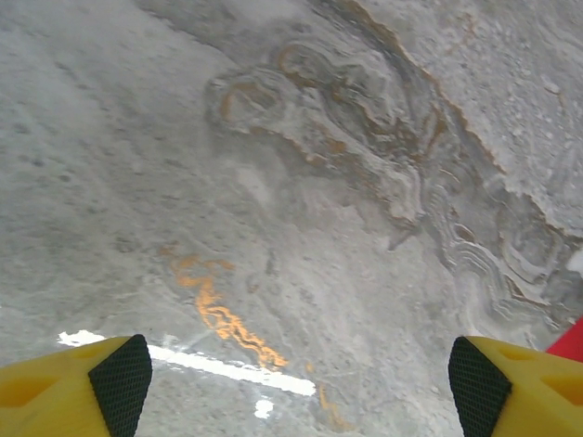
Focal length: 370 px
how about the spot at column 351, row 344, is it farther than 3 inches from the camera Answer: yes
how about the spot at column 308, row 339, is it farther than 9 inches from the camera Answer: no
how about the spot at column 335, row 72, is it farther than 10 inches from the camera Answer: no
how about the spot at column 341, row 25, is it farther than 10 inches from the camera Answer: no
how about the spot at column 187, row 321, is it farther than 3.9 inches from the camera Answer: yes
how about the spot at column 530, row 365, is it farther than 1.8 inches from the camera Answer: yes
